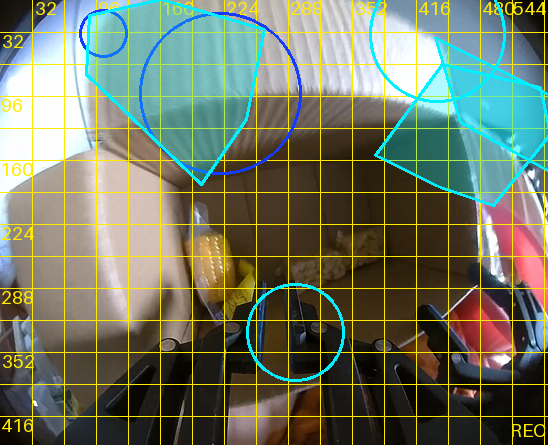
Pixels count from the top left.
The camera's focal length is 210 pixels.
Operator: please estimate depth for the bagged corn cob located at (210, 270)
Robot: 19.5 cm
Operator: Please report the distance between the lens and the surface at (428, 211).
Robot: 18.5 cm
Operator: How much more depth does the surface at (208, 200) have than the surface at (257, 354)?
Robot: 17.2 cm
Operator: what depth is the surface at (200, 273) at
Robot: 19.2 cm
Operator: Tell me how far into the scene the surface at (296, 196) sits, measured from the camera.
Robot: 26.4 cm
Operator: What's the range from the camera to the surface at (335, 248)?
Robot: 25.1 cm
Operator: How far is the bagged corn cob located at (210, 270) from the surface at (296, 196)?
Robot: 13.9 cm
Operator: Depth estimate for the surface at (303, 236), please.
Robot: 26.7 cm
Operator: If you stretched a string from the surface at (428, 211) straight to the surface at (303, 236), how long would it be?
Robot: 15.7 cm
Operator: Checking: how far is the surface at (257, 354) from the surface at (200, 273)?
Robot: 13.9 cm
